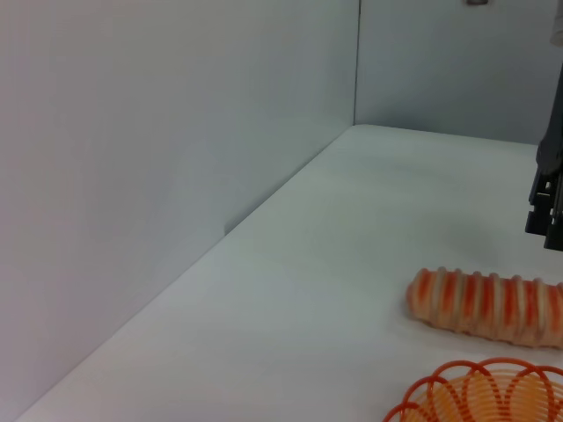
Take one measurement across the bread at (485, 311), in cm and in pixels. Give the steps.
Actual size ≈ 4.9 cm
Edges: (482, 336), (490, 275)
Size in the image = √((490 - 482)² + (336 - 275)²) = 62 px
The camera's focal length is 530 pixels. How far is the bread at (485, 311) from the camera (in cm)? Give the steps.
Depth = focal length · actual size / size in the image = 530 · 4.9 / 62 = 41.9 cm
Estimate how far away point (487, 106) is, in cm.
75.5
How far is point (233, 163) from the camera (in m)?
0.556
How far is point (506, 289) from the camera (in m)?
0.419
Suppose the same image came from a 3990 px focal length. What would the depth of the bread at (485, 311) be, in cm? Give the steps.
Depth = focal length · actual size / size in the image = 3990 · 4.9 / 62 = 315.3 cm
